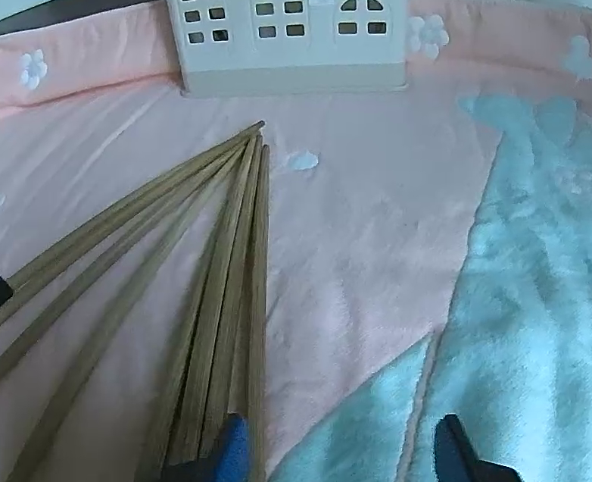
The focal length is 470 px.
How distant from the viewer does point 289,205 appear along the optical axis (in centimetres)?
24.2

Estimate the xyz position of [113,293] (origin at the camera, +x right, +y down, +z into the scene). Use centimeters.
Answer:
(-8.5, 2.2, 20.4)

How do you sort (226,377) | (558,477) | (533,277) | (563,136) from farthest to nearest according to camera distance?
(563,136)
(533,277)
(226,377)
(558,477)

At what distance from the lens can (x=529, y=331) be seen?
0.507 feet

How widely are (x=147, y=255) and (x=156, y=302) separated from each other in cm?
3.5

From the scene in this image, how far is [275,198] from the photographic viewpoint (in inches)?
9.74

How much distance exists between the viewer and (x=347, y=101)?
0.35 m

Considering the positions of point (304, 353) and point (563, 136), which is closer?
point (304, 353)

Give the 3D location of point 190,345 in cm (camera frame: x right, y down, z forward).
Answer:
(-4.1, 3.9, 17.2)

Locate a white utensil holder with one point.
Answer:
(288, 14)

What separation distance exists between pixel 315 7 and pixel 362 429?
300mm

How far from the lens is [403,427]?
13.9 cm

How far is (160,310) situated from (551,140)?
27.1cm

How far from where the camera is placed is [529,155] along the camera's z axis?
26.8 cm

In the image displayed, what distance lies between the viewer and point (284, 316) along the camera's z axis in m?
0.18

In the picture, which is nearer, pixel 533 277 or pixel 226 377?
pixel 226 377

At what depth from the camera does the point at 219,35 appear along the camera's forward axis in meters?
0.35

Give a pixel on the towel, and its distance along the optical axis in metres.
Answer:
[568,248], 0.194 metres

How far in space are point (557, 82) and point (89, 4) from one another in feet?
1.53
